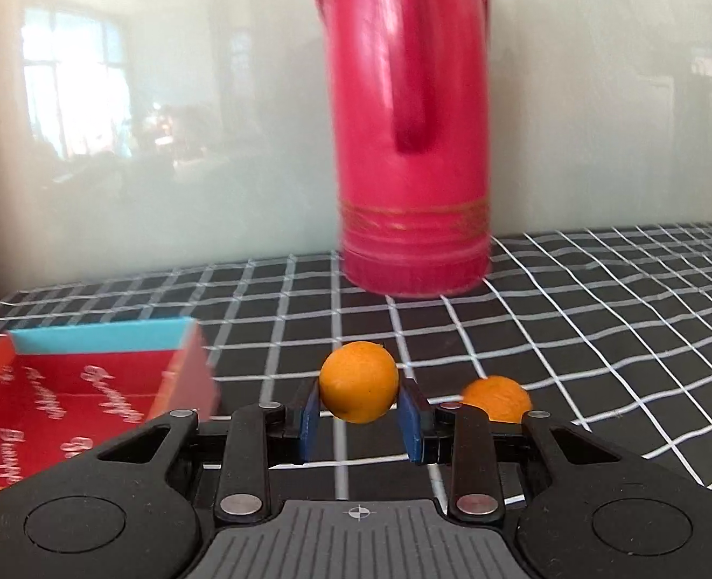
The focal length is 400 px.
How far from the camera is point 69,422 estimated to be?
20.9 cm

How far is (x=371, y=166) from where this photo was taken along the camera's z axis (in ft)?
1.006

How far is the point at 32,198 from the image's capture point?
40.4cm

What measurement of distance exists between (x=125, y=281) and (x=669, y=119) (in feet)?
2.520

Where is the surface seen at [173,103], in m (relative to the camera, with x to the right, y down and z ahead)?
(-0.206, -0.209, 0.384)

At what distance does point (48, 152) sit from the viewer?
15.11 inches

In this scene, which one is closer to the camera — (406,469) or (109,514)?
(109,514)

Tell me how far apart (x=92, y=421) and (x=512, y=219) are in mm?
480

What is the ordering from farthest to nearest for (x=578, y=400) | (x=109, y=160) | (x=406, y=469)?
(x=109, y=160)
(x=578, y=400)
(x=406, y=469)

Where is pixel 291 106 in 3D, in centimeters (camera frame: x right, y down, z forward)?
(-7.0, -19.8, 40.0)

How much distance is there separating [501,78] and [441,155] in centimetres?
20.2

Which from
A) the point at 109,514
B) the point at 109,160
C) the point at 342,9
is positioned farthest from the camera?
the point at 109,160

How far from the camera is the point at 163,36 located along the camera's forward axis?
349 mm

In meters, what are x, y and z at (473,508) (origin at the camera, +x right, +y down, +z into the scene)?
(0.020, 0.037, 0.059)

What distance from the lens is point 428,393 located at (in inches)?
9.18

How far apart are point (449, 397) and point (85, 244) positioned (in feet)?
1.559

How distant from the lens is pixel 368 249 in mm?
342

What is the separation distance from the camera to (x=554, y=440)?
0.078 m

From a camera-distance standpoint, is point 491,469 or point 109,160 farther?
point 109,160

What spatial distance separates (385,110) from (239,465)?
261 millimetres

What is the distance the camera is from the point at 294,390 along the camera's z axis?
24.6 centimetres

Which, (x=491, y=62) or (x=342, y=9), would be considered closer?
(x=342, y=9)

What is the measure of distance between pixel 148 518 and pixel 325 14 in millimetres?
353
